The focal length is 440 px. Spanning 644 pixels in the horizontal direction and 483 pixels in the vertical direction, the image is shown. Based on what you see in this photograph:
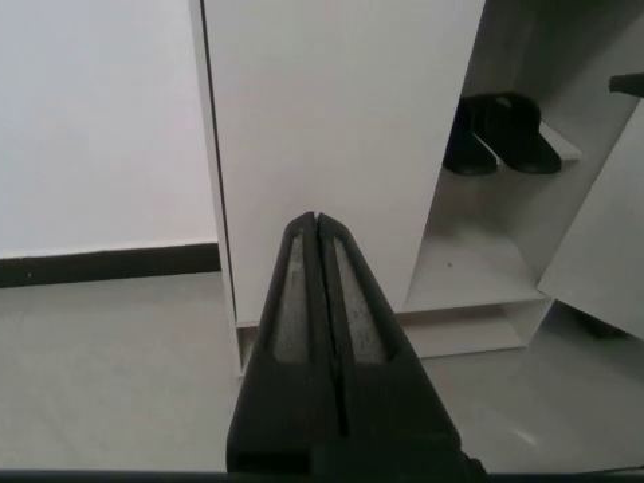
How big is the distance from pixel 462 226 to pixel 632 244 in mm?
236

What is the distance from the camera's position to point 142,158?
619mm

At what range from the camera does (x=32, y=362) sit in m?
0.612

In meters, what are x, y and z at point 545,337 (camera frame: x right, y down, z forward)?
(0.358, 0.155, 0.737)

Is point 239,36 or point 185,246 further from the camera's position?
point 185,246

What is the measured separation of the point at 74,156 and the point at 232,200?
1.083 ft

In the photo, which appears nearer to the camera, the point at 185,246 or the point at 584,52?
the point at 584,52

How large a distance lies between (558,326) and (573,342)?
1.25 inches

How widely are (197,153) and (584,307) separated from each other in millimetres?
568

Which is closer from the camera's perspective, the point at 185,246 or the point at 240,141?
the point at 240,141

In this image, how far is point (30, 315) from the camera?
0.662 metres

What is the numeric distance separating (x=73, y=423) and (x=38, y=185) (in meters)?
0.345

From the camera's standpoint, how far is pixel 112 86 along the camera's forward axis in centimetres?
55.3

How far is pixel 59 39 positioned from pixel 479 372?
0.743 meters

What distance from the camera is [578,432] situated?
24.71 inches

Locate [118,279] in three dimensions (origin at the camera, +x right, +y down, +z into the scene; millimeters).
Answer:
(-353, 66, 724)

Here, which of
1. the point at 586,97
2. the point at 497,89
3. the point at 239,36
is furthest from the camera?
the point at 497,89

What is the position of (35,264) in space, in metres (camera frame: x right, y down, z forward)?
(-0.470, 0.038, 0.670)

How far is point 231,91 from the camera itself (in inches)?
13.98

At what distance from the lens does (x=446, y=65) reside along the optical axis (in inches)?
15.09

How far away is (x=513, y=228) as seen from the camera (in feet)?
2.265

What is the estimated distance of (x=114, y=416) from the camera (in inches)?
22.60

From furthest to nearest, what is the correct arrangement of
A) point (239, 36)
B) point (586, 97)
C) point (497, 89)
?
point (497, 89), point (586, 97), point (239, 36)
